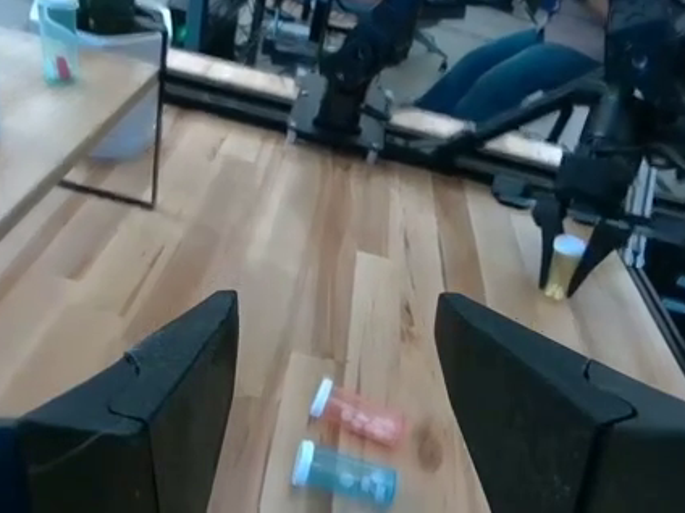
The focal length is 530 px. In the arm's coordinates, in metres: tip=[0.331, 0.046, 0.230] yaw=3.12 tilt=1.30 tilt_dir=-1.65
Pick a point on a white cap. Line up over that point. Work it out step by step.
White cap: pixel (304, 455)
Spot straight below the gripper: below the picture
Gap right in the picture ≈ 0.035 m
Gap up in the picture ≈ 0.100 m
Picture right, in the arm's axes = (cos(yaw), sin(yaw)) = (cos(3.12), sin(3.12)) = (-1.000, 0.022)
Picture up, in the arm's axes = (-sin(yaw), cos(yaw)) = (-0.022, -1.000)
Move = gap right × picture right + gap up × picture up = 0.035 × (-1.000, 0.022) + 0.100 × (-0.022, -1.000) = (-0.037, -0.099) m
Target = tip + move = (0.331, 0.046) + (-0.037, -0.099) = (0.294, -0.053) m
Length of the move = √((-0.037)² + (-0.099)²) = 0.106 m
Lined up before the move (within 0.02 m)? 0.106 ≥ 0.02, so no
